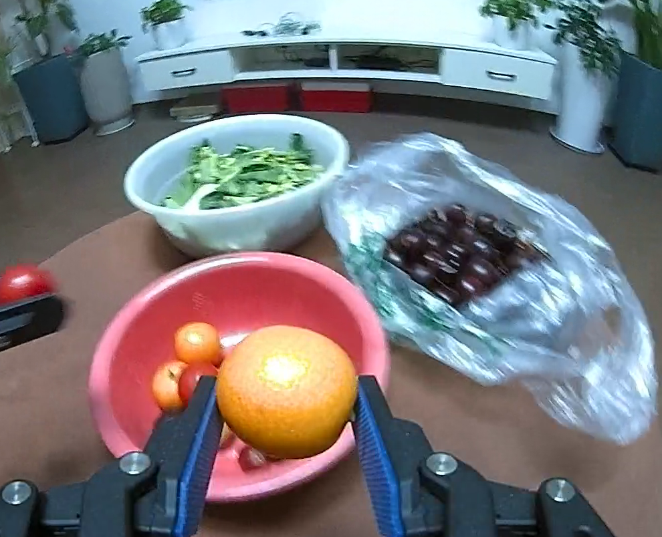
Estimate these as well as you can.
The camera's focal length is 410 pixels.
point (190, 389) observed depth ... 24 centimeters
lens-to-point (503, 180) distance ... 31 centimeters
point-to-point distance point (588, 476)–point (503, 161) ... 160 centimeters
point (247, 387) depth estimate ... 10 centimeters
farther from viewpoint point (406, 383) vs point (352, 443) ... point (406, 383)
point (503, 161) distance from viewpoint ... 160 centimeters
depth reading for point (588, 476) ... 22 centimeters
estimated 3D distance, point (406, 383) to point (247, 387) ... 22 centimeters
